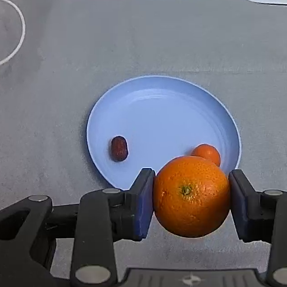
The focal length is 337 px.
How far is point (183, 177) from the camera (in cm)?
13.0
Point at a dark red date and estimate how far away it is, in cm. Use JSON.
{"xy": [119, 147], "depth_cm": 39.2}
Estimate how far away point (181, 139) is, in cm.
43.5
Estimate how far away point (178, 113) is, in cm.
46.0
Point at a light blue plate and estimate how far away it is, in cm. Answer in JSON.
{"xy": [159, 111], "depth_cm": 45.7}
